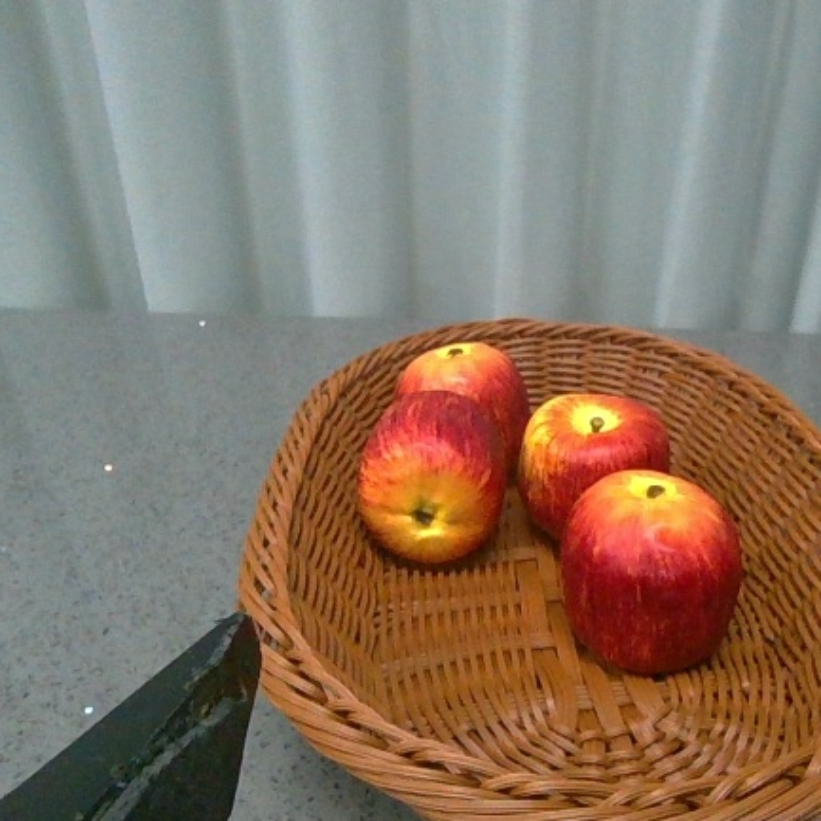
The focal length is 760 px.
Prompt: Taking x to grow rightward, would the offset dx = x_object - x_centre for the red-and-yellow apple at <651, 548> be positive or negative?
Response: Positive.

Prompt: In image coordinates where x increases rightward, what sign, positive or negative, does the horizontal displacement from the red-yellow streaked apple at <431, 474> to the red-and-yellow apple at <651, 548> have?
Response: Positive.

